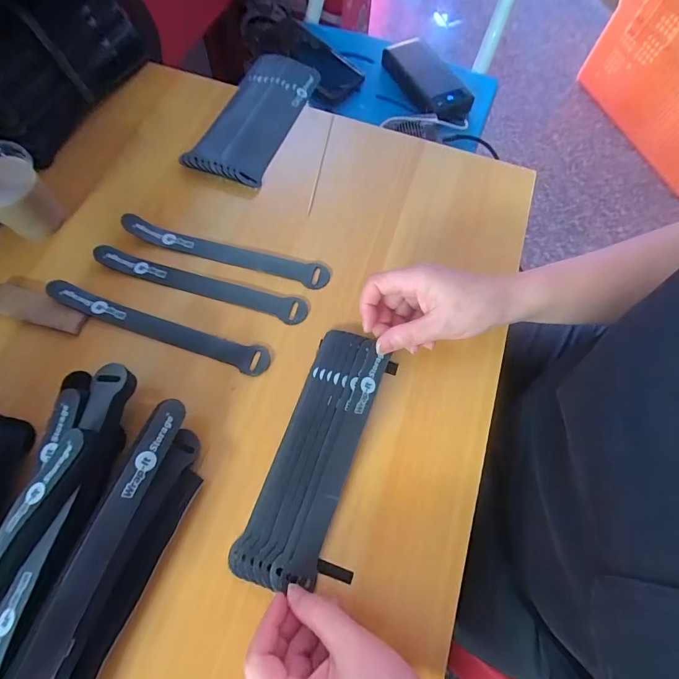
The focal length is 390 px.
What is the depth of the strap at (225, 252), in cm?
36.8
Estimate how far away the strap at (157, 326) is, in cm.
34.9
